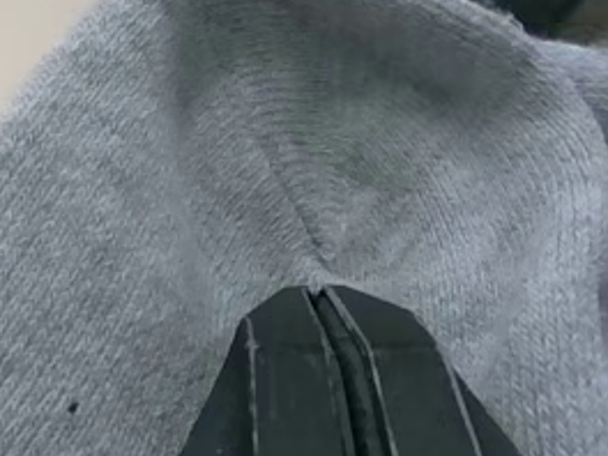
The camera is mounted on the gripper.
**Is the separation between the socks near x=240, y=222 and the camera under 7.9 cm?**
nope

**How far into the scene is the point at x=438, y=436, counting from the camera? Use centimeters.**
6.8 cm

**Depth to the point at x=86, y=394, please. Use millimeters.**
82 mm

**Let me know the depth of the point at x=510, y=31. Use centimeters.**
11.9 cm

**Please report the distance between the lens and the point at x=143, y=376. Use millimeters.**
88 mm

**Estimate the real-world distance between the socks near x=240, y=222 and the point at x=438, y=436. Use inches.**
2.0 in

